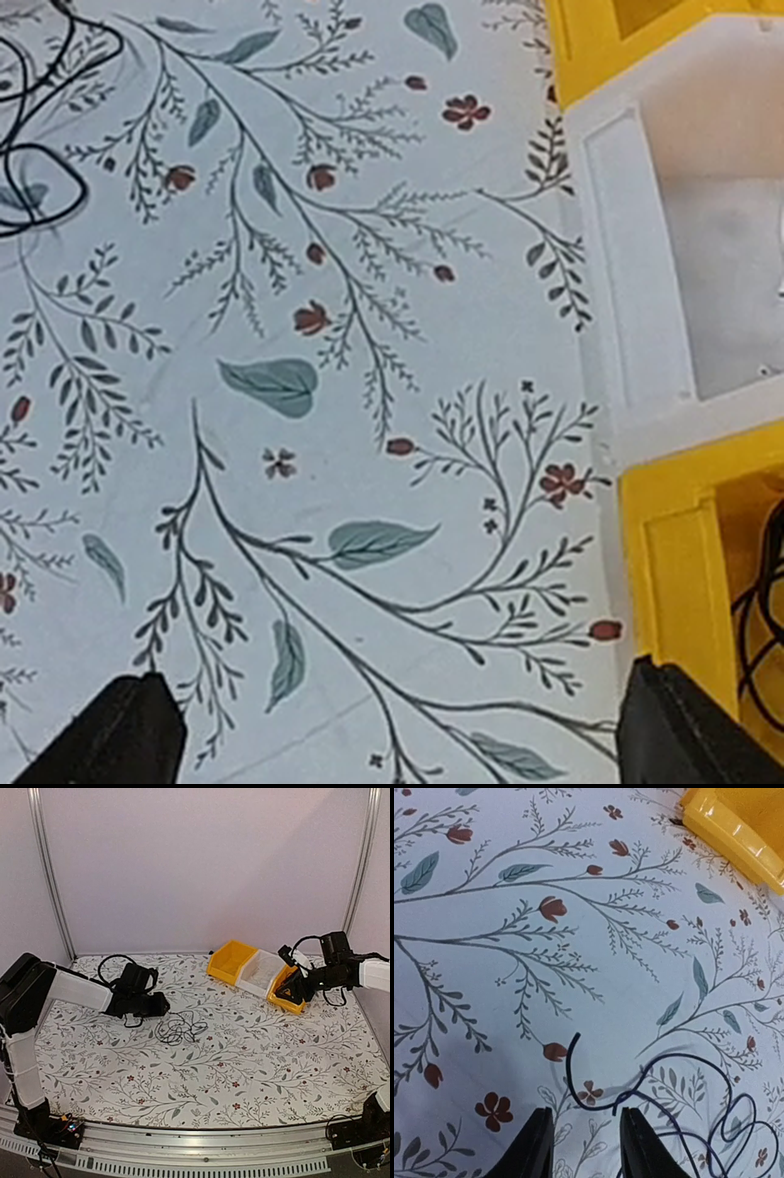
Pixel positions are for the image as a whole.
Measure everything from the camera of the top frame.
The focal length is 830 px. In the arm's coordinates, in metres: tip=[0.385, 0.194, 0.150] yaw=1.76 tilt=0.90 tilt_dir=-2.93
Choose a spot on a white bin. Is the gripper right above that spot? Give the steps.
White bin: at (636, 232)
Going straight down, the gripper lands at: (406, 690)
Gap right in the picture ≈ 0.071 m
Gap up in the picture ≈ 0.124 m
Picture right, in the arm's axes = (cos(yaw), sin(yaw)) = (cos(1.76), sin(1.76)) = (-0.188, 0.982)
Picture up, in the arm's axes = (-sin(yaw), cos(yaw)) = (-0.982, -0.188)
Move = gap right × picture right + gap up × picture up = 0.071 × (-0.188, 0.982) + 0.124 × (-0.982, -0.188) = (-0.135, 0.046) m
New position = tip + move = (0.385, 0.194) + (-0.135, 0.046) = (0.250, 0.240) m
Distance to move = √((-0.135)² + 0.046²) = 0.143 m
Lined up (within 0.02 m)? 0.143 ≥ 0.02, so no
